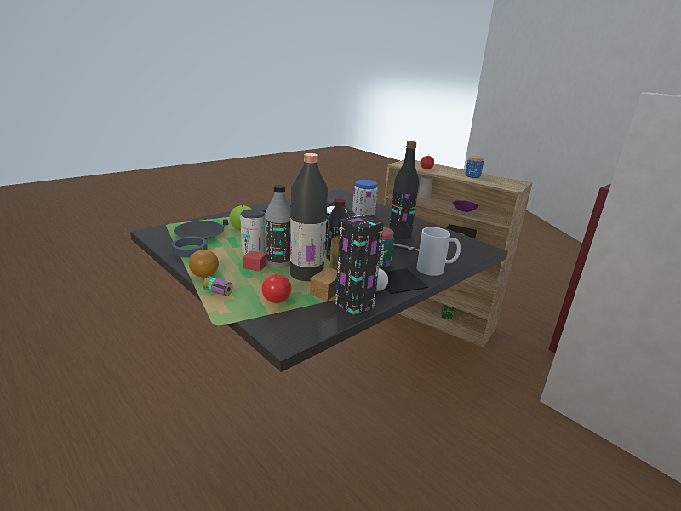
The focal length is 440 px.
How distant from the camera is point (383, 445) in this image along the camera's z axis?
5.814 feet

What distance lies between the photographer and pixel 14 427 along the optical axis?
174.2cm

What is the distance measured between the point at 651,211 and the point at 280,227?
4.342 feet

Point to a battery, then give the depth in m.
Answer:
[217, 286], 1.010 m

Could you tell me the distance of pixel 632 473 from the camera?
1.72 meters

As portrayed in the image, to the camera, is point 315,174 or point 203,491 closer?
point 315,174

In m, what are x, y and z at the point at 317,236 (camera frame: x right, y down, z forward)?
(-0.057, -0.047, 1.067)

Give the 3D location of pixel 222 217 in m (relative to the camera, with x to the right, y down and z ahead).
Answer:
(-0.399, -0.128, 1.485)

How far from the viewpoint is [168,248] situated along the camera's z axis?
1240 millimetres

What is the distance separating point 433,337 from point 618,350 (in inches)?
37.02

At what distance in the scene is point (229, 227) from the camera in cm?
140.5

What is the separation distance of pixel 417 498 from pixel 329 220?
3.551 feet

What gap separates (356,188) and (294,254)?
537 millimetres

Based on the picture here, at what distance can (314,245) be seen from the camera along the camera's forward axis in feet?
3.52

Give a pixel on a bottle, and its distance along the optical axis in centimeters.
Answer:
(308,221), 104.3 centimeters

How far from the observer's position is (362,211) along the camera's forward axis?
1.56m

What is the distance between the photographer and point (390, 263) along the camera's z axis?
3.979 ft

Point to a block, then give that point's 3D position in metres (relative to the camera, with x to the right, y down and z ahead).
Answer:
(323, 284), at (-0.039, 0.066, 1.018)

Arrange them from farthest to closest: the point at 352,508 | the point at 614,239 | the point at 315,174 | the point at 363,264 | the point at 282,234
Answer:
the point at 614,239 → the point at 352,508 → the point at 282,234 → the point at 315,174 → the point at 363,264

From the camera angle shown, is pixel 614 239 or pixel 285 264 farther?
pixel 614 239
